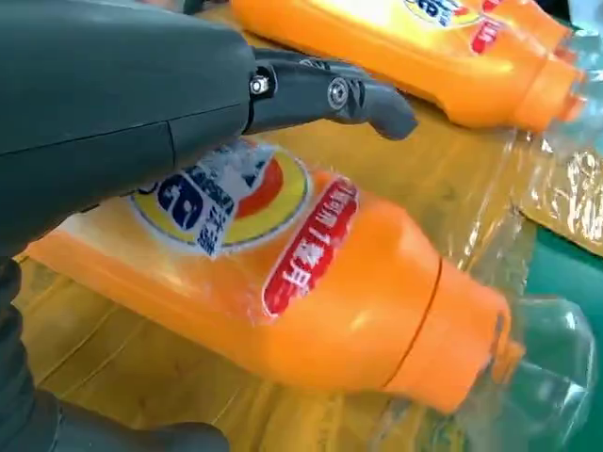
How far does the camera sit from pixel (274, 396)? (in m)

Pixel (274, 396) sits about 0.161 metres away.

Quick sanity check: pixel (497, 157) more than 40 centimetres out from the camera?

no

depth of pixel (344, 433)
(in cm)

About 15.6 centimetres.

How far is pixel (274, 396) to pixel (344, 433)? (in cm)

It comes to 3.1 centimetres.

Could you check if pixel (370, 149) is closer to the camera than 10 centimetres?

no

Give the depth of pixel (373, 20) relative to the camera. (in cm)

I'd estimate 27.7 centimetres.

